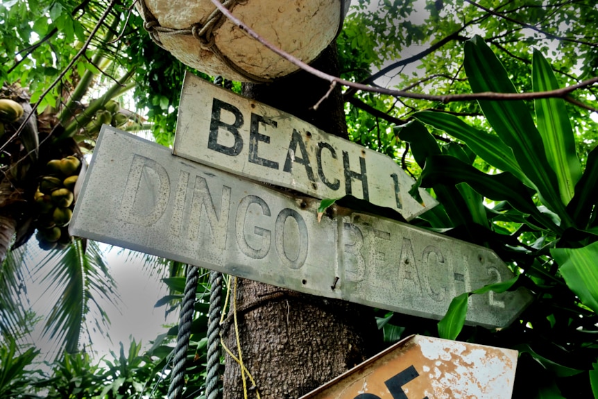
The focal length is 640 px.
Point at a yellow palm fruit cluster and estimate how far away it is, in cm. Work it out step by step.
Location: (56, 202)
Endpoints: (48, 249), (64, 157)
Span in the image = sqrt((64 - 48)^2 + (249 - 157)^2) = 93 px
Real span: about 43.6 cm
Distance = focal length * real span / span in the image = 640 * 43.6 / 93 = 300.0 cm
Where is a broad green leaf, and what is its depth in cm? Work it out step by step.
Location: (512, 121)
Endpoints: (469, 41), (567, 224)
Span in the image = sqrt((567 - 469)^2 + (224 - 41)^2) = 208 px
Real span: about 44.4 cm
Distance = focal length * real span / span in the image = 640 * 44.4 / 208 = 136.6 cm
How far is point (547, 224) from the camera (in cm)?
139.1
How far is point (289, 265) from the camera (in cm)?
108.1
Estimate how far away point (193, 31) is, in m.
1.142
